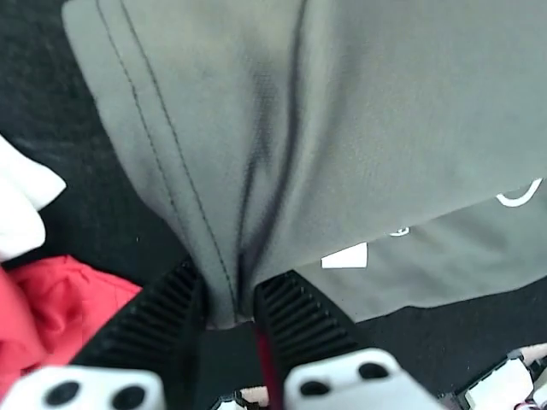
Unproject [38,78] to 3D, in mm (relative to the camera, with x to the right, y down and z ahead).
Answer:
(-77, -41, 133)

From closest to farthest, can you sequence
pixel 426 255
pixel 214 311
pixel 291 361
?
1. pixel 291 361
2. pixel 214 311
3. pixel 426 255

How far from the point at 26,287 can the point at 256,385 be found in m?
0.166

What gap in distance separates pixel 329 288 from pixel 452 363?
11.3 centimetres

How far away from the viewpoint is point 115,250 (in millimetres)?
179

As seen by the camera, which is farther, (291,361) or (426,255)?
(426,255)

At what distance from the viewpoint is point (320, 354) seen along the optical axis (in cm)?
9.6

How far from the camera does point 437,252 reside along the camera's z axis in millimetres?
222

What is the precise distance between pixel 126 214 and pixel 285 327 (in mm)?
94

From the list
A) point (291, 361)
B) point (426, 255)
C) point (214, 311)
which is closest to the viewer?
point (291, 361)

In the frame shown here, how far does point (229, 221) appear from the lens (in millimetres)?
142

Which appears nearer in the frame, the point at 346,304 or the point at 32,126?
the point at 32,126

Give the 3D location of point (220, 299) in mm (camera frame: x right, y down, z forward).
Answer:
(-16, 36, 140)

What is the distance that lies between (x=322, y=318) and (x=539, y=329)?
8.60 inches

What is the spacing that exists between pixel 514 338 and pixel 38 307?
10.85 inches

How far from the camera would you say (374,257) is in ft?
0.718

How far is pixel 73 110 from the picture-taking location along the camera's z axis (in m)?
0.140

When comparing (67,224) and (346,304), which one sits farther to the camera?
(346,304)

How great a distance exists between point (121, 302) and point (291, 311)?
0.115 meters

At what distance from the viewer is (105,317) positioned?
0.667 ft

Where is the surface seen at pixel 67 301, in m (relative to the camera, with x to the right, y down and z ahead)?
(-0.088, 0.046, 0.173)

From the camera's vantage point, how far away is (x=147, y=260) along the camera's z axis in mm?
184

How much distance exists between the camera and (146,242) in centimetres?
17.7
